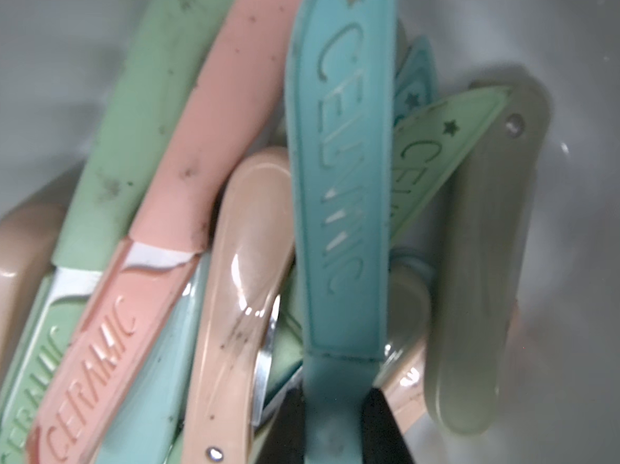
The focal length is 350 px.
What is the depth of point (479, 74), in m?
0.09
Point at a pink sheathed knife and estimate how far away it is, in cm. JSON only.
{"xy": [236, 95], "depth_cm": 8.1}
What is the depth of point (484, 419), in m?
0.11
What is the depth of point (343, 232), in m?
0.07
